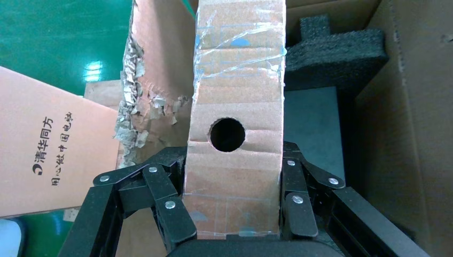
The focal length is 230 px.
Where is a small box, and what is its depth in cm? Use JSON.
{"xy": [235, 118], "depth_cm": 12.8}
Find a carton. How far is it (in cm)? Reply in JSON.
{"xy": [406, 133], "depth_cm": 28.6}
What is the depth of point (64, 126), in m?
0.78
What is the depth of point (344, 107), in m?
0.51
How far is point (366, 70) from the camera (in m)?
0.34
